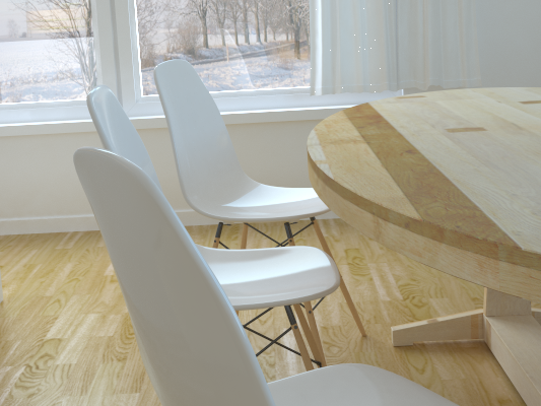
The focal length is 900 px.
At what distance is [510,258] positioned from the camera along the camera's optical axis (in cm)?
118

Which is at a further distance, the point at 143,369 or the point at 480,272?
the point at 143,369

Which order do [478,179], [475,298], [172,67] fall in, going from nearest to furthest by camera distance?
[478,179], [172,67], [475,298]

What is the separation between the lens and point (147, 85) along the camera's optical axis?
435 cm

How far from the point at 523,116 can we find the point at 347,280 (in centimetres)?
127

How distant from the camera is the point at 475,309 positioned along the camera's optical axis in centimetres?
307

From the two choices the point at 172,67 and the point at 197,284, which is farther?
the point at 172,67

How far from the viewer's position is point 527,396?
2.32 m

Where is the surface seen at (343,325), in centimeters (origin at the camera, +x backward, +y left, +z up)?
(-297, -24, -40)

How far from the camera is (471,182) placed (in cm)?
157

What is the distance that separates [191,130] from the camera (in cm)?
271

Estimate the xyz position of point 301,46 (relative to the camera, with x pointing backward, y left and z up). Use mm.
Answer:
(-4310, -152, 758)

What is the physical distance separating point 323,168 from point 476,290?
166cm

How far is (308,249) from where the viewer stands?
213cm

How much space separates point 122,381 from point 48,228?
1937mm

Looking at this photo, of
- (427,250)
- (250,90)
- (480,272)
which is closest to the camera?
(480,272)

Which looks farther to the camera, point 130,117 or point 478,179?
point 130,117

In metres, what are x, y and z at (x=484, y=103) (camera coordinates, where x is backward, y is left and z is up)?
(-2.64, -0.63, 0.29)

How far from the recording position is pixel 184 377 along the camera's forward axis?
103 centimetres

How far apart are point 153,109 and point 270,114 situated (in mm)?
578

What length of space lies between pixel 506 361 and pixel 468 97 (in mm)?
812

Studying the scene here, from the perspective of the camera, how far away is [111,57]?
14.0 ft

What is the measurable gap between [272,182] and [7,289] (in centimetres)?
141
